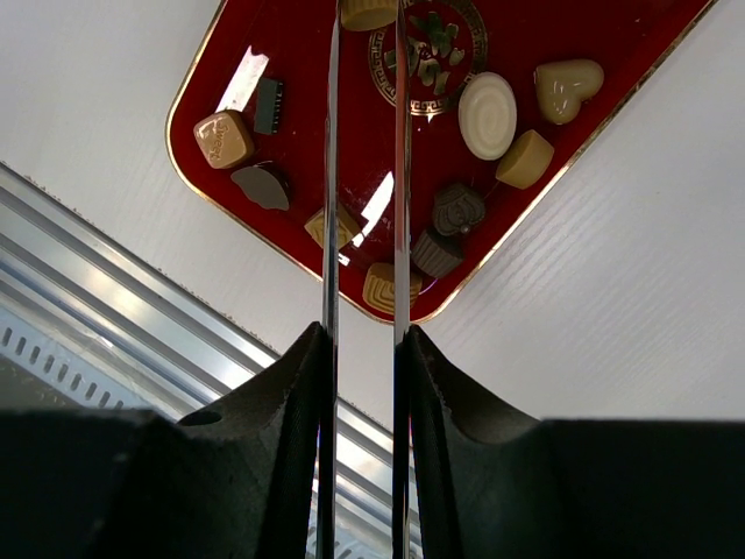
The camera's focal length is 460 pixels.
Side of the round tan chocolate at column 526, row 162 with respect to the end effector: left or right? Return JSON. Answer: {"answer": "right"}
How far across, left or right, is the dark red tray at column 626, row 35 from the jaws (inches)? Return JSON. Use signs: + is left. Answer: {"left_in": -4.4}
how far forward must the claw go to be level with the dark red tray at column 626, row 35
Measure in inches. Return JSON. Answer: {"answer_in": 4.9}
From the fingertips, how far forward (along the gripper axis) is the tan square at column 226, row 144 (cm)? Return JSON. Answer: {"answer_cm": 11.6}
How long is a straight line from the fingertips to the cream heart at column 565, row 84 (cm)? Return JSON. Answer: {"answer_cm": 14.2}
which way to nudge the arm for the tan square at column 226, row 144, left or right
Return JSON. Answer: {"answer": "left"}
